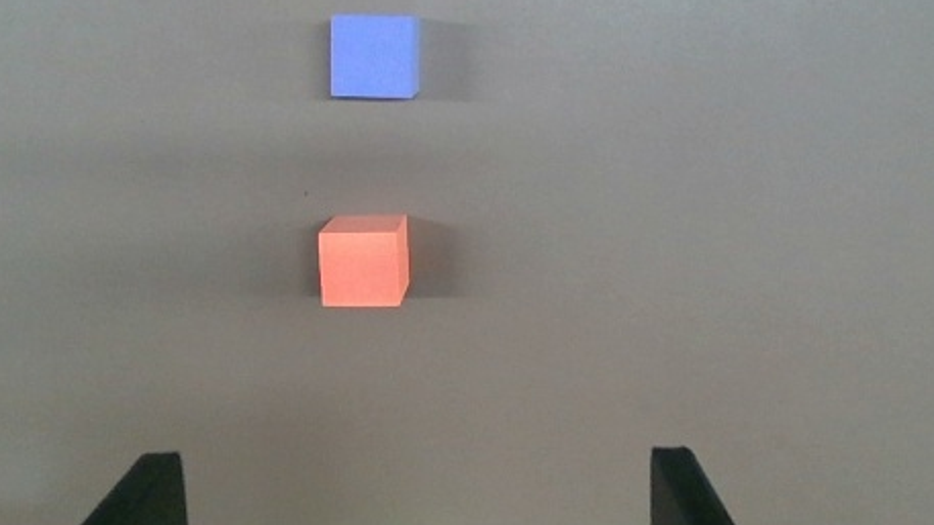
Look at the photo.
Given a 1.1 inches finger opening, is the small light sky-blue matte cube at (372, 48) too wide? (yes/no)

Yes.

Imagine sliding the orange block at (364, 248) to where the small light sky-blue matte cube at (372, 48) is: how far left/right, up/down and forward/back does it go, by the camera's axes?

0.4 inches right; 5.9 inches up; 1.3 inches back.

